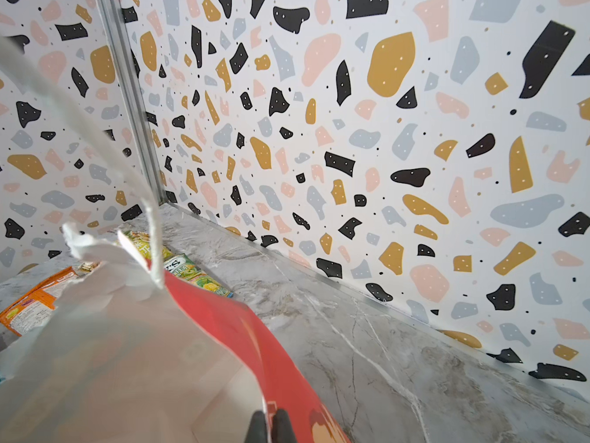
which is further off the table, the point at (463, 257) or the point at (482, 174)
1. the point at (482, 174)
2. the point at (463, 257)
1
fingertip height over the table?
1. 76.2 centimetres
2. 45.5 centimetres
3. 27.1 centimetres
3
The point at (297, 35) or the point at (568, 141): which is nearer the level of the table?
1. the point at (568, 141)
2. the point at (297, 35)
1
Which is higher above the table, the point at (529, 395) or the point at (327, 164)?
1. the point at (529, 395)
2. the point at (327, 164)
2
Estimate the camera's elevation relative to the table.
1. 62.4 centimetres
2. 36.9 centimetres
2
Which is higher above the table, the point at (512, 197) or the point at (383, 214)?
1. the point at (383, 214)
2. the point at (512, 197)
2
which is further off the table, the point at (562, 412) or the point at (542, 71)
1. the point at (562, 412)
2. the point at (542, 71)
2
